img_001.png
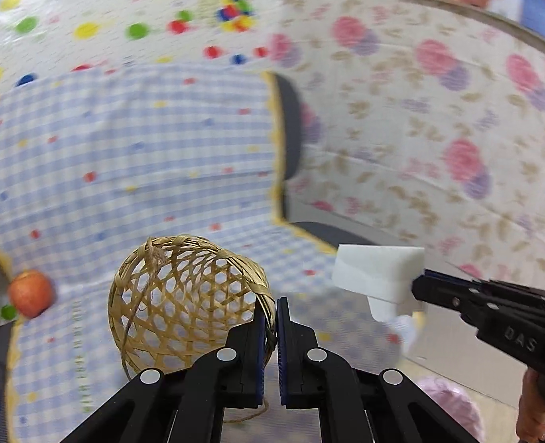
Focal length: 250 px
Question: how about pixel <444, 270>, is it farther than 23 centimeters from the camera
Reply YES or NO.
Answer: YES

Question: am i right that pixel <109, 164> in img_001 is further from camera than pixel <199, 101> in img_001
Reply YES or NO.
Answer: NO

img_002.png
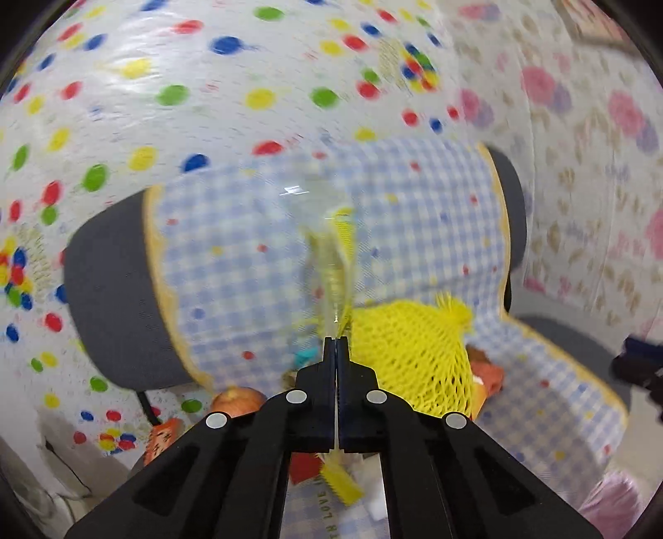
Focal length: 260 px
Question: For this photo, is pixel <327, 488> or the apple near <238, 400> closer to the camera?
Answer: Pixel <327, 488>, by the look of it.

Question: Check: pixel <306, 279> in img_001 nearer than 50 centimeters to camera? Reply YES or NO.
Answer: YES

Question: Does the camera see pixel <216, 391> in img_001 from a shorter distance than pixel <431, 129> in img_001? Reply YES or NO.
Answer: YES

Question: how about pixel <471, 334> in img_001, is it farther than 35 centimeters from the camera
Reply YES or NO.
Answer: YES

